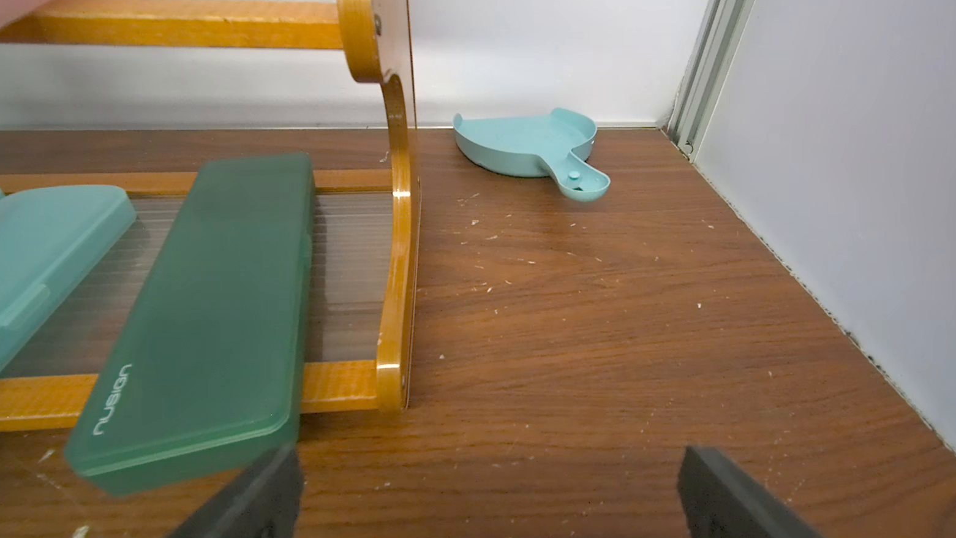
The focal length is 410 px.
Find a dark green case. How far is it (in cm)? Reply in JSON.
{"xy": [196, 393], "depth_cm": 16.1}
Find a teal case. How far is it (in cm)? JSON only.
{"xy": [16, 280], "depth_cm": 21.7}
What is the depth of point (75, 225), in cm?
25.5
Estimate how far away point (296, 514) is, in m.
0.090
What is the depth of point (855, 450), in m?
0.199
